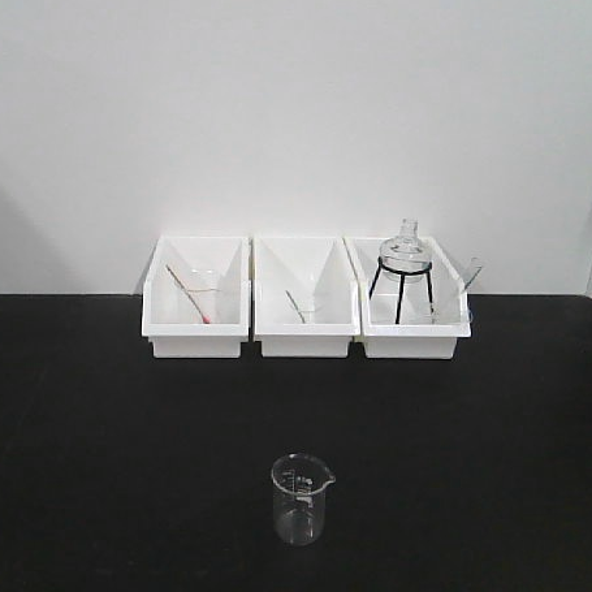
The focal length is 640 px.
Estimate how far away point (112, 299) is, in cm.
114.0
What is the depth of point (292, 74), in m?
1.00
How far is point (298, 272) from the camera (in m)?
1.12
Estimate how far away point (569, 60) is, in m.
0.99
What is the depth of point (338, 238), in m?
1.10
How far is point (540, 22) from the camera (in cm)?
97.0
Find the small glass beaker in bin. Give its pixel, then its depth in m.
(199, 281), 1.117 m
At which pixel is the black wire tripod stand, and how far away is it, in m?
(424, 271), 1.050 m
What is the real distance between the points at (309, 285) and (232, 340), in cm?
24.5
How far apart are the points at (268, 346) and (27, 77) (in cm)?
56.5
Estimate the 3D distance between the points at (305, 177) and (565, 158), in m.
0.43
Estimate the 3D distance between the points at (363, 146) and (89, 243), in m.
0.49
